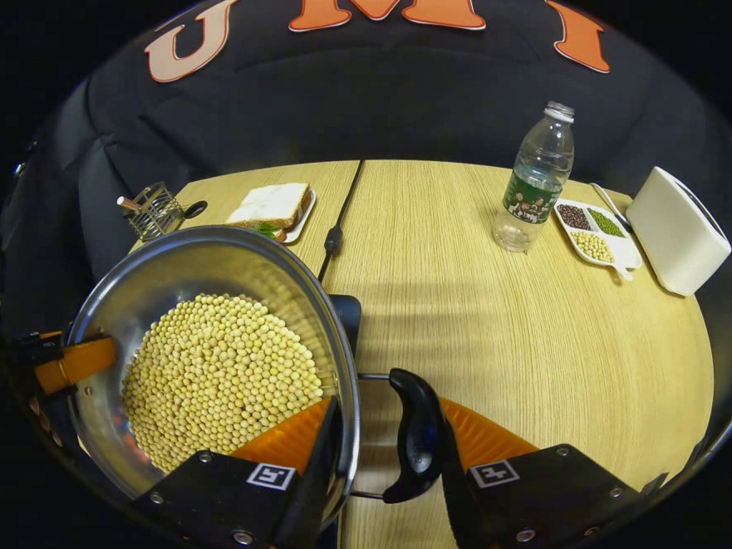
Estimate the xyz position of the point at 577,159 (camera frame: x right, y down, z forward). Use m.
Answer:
(0.452, -0.295, 0.384)

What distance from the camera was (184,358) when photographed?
0.512 ft

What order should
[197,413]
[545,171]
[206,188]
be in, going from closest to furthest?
[197,413]
[545,171]
[206,188]

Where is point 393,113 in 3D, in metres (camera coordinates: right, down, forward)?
(0.042, -0.313, 0.373)

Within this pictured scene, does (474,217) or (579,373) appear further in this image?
(474,217)

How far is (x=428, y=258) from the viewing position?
275 mm

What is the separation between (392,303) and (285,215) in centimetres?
16.2

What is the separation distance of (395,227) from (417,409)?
0.244 metres

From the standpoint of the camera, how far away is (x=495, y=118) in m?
0.358

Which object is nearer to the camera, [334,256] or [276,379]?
[276,379]

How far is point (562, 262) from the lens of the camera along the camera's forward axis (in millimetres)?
256

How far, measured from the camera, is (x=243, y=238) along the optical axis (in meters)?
0.158

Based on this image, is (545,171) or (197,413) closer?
(197,413)

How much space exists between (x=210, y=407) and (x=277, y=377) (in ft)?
0.194

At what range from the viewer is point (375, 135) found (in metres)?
0.414

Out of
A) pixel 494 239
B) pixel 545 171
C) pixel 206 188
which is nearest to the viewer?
pixel 545 171

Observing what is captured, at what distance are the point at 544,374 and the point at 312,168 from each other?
0.459 metres

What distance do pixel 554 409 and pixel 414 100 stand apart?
511 mm

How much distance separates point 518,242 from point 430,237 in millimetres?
102

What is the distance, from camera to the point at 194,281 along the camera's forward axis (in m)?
0.190

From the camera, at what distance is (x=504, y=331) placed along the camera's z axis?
0.211 metres

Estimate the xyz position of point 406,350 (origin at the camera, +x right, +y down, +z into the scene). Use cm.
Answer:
(3.4, 7.2, 21.1)

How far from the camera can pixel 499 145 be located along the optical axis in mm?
402
